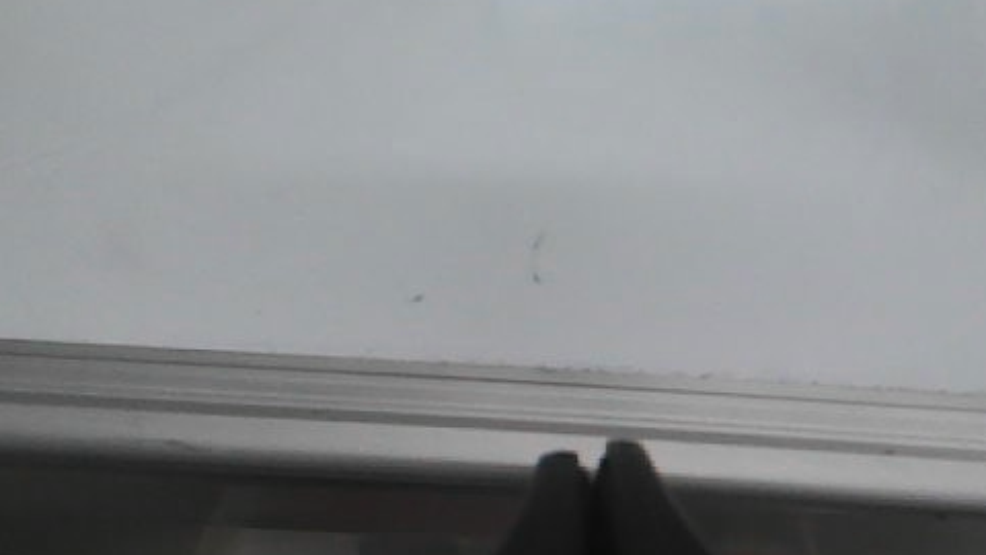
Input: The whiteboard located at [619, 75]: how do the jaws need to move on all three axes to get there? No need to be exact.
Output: 0 inches right, 1 inch up and 3 inches forward from the fingertips.
